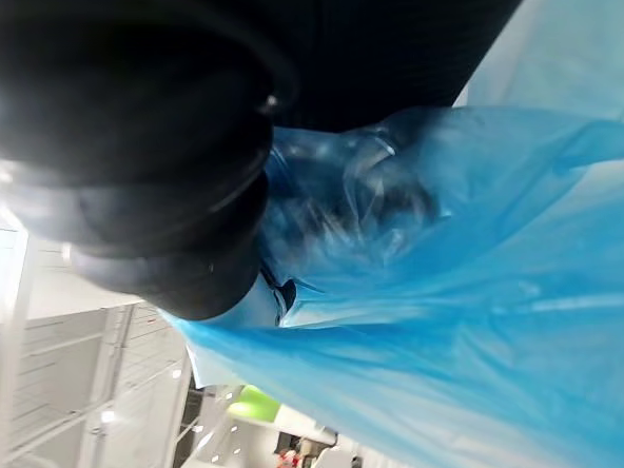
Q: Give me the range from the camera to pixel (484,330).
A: About 11.4 centimeters
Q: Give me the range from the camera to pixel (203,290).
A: About 6.3 centimeters
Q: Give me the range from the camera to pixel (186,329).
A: About 8.0 centimeters
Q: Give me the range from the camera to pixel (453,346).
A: About 11.1 centimeters
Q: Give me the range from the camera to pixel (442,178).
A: About 10.4 centimeters
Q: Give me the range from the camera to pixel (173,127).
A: About 4.0 centimeters
